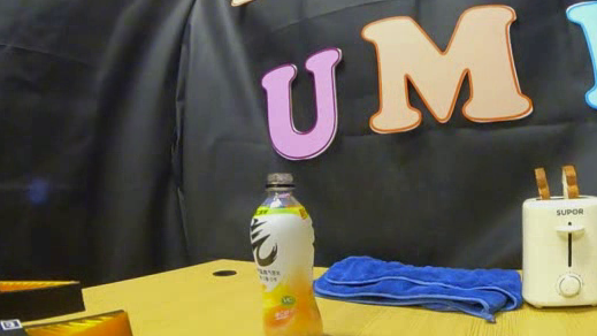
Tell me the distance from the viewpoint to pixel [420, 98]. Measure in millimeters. Roughly 827 mm.
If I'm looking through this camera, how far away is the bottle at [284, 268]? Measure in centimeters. 35.8 cm from the camera.
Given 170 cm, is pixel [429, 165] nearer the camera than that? yes
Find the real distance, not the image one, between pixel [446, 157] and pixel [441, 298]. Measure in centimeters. Looks like 41.6 cm.
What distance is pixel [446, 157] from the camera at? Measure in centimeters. Roughly 77.0 cm from the viewpoint.
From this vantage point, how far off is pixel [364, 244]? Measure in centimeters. It's about 88.9 cm away.
